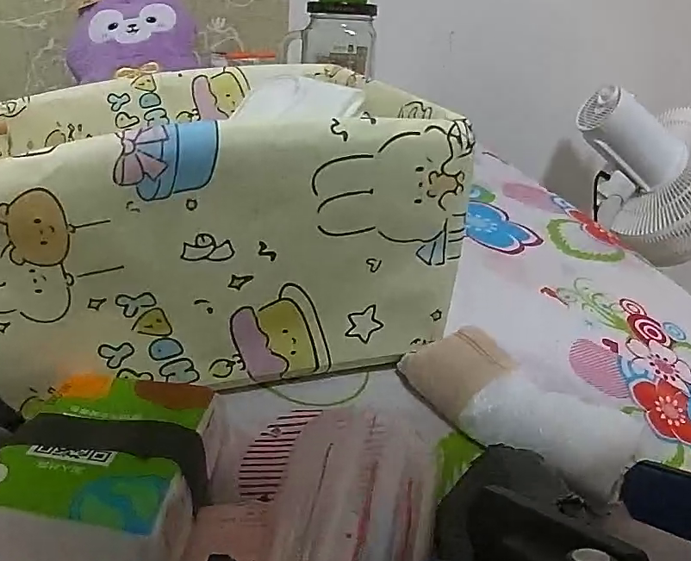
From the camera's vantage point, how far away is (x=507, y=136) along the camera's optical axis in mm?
794

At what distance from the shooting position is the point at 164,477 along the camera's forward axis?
109 mm

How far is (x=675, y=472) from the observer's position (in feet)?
0.409

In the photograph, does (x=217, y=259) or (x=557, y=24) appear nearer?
(x=217, y=259)

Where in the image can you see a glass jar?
(339, 34)

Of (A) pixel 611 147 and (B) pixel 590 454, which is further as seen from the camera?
(A) pixel 611 147

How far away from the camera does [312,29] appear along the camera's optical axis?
515 millimetres

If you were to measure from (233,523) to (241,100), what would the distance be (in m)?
0.216

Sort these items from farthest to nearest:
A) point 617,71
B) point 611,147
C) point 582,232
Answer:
point 617,71 > point 611,147 > point 582,232

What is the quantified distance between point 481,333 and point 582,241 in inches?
7.44

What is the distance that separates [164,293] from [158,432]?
4.5 cm

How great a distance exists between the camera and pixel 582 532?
8.2cm

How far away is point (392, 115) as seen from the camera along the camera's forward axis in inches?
8.14

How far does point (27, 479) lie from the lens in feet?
0.324

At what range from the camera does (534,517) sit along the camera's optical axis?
94mm

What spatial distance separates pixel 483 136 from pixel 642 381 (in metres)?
0.633

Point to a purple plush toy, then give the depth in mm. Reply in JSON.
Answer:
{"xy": [136, 29], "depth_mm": 472}

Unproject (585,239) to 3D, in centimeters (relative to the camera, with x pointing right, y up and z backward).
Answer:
(16.9, 3.8, -35.4)

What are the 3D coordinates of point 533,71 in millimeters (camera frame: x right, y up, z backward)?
(285, 341, -749)

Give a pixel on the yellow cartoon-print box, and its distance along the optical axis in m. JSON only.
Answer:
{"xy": [178, 262], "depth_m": 0.151}
